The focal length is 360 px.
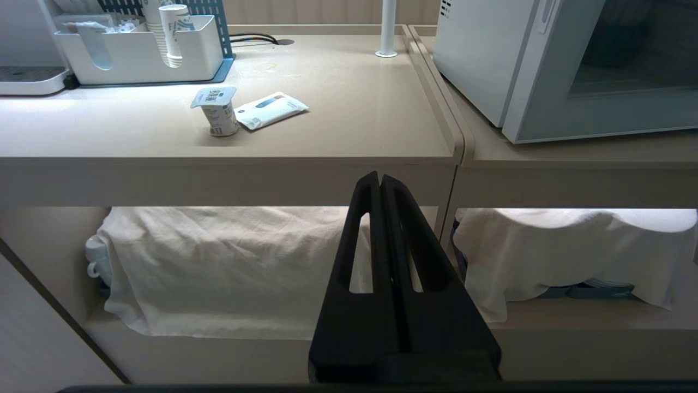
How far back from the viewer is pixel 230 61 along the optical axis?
85.9 cm

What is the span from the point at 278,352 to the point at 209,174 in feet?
1.845

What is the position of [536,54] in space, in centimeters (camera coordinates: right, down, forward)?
(25.2, -19.5, 47.0)

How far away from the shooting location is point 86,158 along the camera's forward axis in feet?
1.737

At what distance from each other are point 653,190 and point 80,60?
3.525 ft

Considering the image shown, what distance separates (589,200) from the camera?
57.7 cm

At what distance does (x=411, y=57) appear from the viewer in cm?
87.4

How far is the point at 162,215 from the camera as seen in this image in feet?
2.821

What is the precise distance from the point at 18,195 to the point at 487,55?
802 mm

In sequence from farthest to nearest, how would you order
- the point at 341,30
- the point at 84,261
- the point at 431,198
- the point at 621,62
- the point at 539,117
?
1. the point at 341,30
2. the point at 84,261
3. the point at 621,62
4. the point at 431,198
5. the point at 539,117

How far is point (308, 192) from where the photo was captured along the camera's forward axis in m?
0.570

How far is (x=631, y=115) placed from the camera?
0.555m

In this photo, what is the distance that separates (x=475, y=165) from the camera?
0.534m

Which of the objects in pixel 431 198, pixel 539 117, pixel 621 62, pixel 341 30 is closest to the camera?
pixel 539 117

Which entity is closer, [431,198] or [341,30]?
[431,198]

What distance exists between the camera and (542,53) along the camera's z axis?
454mm

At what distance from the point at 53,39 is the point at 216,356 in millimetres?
802

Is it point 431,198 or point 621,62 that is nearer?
point 431,198

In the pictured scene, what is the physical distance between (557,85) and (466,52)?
0.694ft

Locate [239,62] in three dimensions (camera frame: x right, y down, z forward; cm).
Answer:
(-26.5, -33.7, 86.4)

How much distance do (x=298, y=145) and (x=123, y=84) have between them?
18.78 inches

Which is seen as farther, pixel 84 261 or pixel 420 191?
pixel 84 261

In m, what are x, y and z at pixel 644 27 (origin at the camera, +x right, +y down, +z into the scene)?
(0.533, -0.311, 0.632)
